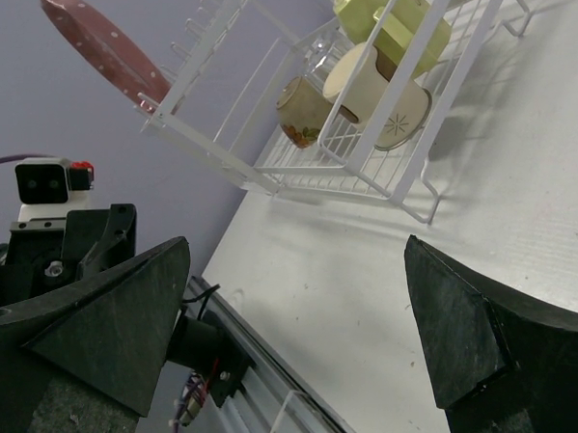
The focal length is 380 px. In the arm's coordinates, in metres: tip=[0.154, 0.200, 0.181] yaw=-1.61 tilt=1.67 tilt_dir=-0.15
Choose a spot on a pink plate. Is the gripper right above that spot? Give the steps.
Pink plate: pixel (113, 54)
Where the gripper would land: (534, 378)
Error right in the image ≈ -0.188 m
Error up in the image ≈ 0.348 m
Image right, in the arm's axes = (cos(yaw), sin(yaw)) = (cos(-1.61), sin(-1.61)) = (-0.039, -0.999)
Image up, in the arm's axes = (-sin(yaw), cos(yaw)) = (0.999, -0.039)
Move = error right × image right + error up × image up = -0.188 × (-0.039, -0.999) + 0.348 × (0.999, -0.039) = (0.355, 0.174) m
New position = tip + move = (0.154, 0.200) + (0.355, 0.174) = (0.509, 0.374) m
Length of the move = √(0.355² + 0.174²) = 0.395 m
Lined up (within 0.02 m)? 0.395 ≥ 0.02, so no
